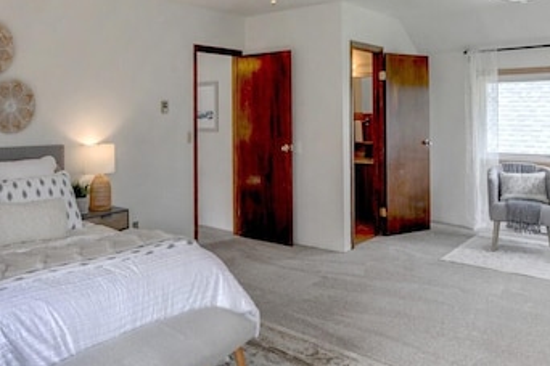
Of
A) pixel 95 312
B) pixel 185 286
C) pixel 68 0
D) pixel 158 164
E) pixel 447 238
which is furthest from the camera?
pixel 447 238

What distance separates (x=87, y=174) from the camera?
419 centimetres

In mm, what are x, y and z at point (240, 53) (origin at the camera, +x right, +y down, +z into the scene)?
(-412, -1516, 5826)

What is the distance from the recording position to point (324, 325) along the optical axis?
142 inches

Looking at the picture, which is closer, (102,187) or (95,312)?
(95,312)

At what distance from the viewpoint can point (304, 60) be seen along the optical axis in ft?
18.0

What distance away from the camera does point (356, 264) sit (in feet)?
16.6

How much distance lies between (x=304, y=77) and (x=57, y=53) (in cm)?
261

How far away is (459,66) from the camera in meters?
6.58

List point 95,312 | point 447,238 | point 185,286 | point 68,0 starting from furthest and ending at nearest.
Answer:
point 447,238, point 68,0, point 185,286, point 95,312

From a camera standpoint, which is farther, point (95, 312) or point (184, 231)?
point (184, 231)

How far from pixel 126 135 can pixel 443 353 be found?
10.2ft

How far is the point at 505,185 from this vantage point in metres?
5.75

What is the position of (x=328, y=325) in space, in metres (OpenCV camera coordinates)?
(0.34, 0.94, 3.61)

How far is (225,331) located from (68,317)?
70 centimetres

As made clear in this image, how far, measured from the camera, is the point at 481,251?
18.4ft

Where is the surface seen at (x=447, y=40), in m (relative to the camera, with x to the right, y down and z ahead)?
(2.10, -1.77, 6.39)

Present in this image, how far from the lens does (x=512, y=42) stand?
615 cm

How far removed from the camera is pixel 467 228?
666 cm

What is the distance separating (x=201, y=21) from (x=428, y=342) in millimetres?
3713

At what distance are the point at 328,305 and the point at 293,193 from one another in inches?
77.6

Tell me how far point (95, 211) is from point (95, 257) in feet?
5.29

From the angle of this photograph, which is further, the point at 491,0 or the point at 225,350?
the point at 491,0
